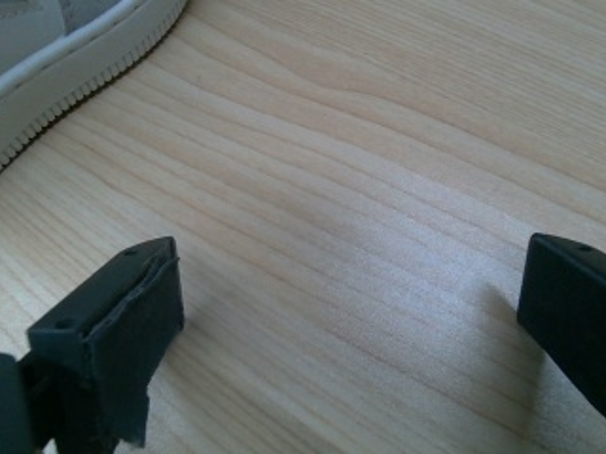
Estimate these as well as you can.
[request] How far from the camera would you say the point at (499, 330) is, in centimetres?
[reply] roughly 9.9 centimetres
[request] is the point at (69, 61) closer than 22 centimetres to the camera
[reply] yes
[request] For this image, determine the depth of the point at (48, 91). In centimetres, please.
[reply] roughly 12.3 centimetres
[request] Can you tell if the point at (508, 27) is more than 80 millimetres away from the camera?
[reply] yes
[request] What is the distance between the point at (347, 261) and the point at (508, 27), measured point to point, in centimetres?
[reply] roughly 11.5 centimetres
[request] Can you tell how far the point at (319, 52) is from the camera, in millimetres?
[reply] roughly 146 millimetres
